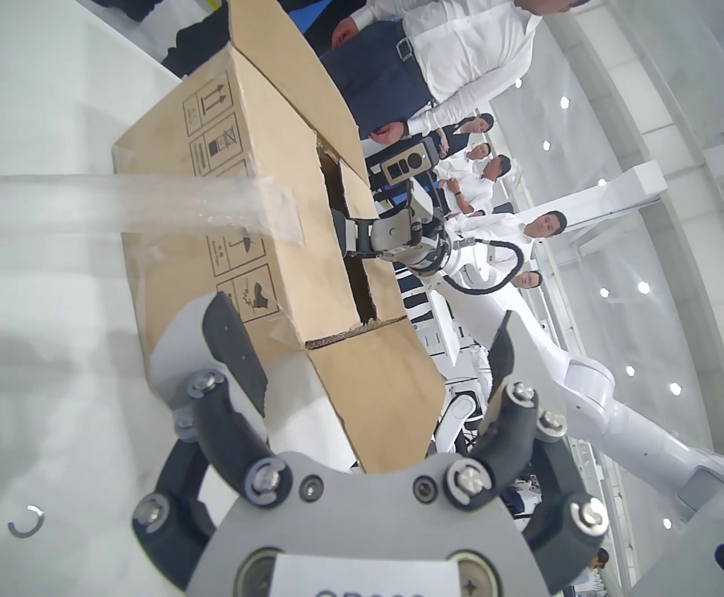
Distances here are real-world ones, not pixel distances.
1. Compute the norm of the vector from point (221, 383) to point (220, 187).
Close to 157 millimetres.
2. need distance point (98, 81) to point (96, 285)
Approximately 215 millimetres.
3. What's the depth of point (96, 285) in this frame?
That's 208 millimetres.
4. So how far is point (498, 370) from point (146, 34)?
It's about 1817 millimetres.
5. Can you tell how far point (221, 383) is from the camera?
Looks like 76 millimetres.
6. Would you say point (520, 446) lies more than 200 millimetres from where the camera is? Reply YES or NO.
NO
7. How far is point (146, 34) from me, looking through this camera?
Estimated at 1044 millimetres.
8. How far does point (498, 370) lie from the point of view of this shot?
About 98 millimetres.
